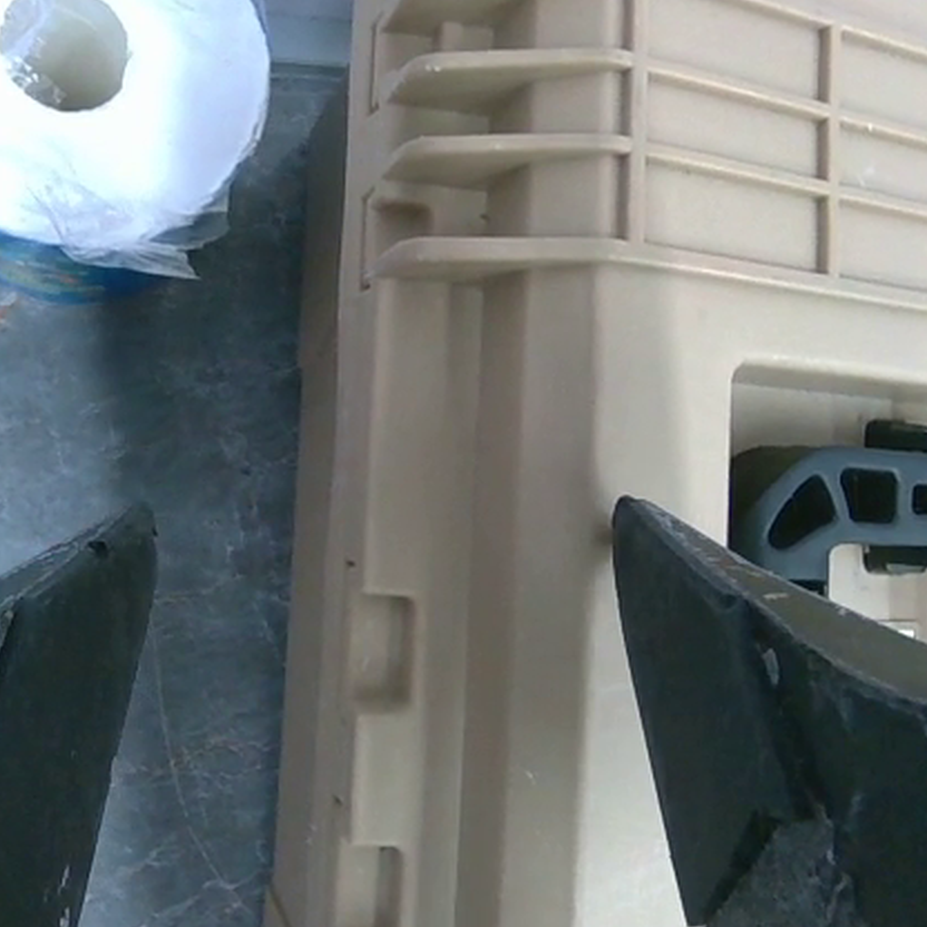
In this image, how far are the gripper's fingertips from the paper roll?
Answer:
6.8 inches.
